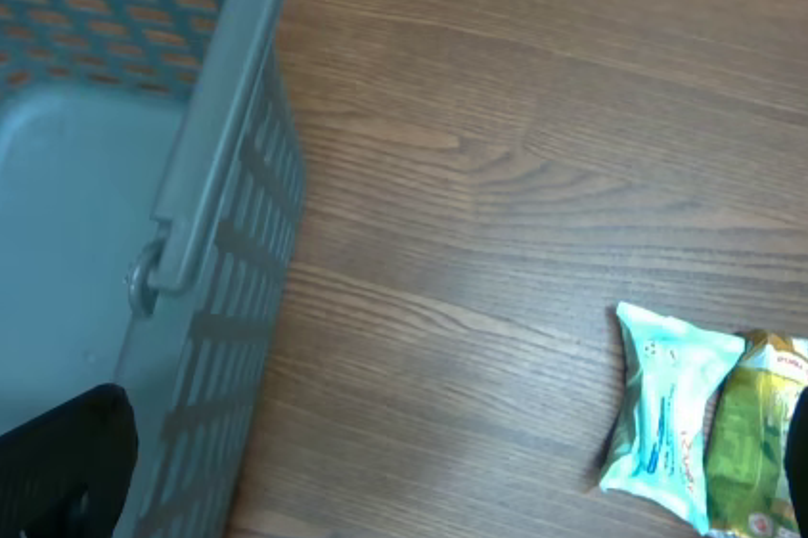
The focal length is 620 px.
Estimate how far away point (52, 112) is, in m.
0.464
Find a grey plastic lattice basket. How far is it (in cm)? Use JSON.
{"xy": [71, 161], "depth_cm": 45.7}
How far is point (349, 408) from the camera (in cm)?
42.7
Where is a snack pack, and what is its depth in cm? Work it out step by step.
Pixel: (684, 355)
Endpoints: (646, 496), (681, 322)
Size in pixels = sqrt((681 - 646)**2 + (496 - 322)**2) = 177 px
Physical size ~ 11.6 cm
Depth = focal length * physical size / size in pixels = 620 * 11.6 / 177 = 40.6 cm
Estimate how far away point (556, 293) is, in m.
0.449
